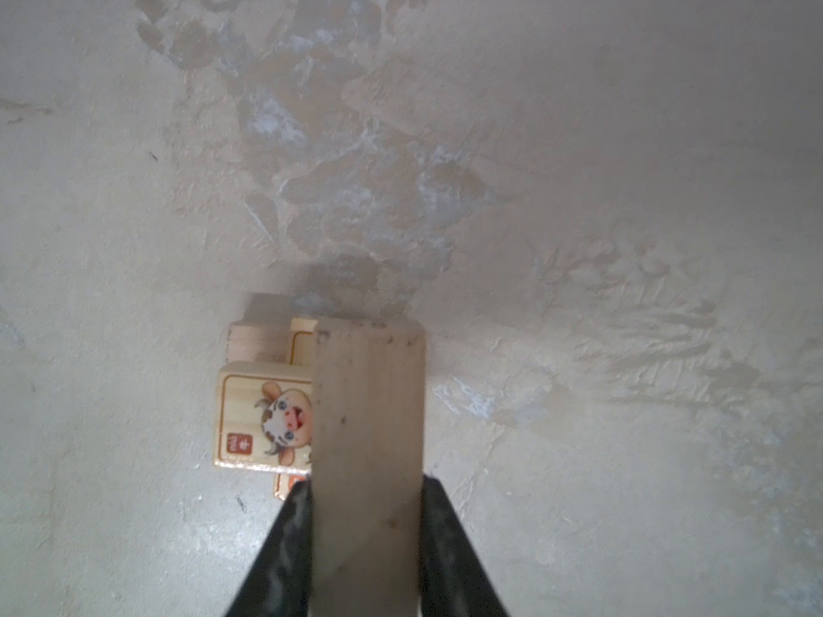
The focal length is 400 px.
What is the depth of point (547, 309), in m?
0.16
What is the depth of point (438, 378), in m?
0.17
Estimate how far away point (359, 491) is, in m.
0.09
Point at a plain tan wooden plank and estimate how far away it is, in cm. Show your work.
Position in the image: (369, 354)
Endpoints: (312, 480), (422, 482)
Span in pixels = √((422 − 312)² + (482 − 480)²) = 110 px
Real span ≈ 2.3 cm
Distance = focal length × real span ÷ span in pixels = 400 × 2.3 ÷ 110 = 8.4 cm
